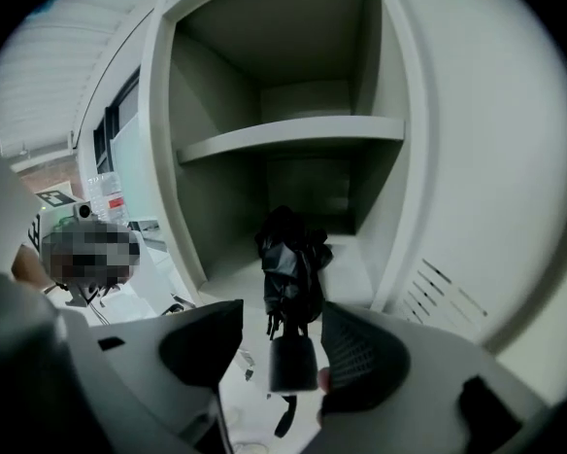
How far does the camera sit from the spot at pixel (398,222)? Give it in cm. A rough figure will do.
roughly 13 cm
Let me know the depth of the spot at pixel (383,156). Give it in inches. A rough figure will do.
roughly 6 in
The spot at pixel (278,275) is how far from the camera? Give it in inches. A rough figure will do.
roughly 6 in
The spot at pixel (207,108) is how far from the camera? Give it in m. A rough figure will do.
roughly 0.22 m
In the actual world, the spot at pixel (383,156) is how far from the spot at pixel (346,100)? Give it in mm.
roughly 348 mm
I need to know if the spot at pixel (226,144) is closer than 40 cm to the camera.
yes
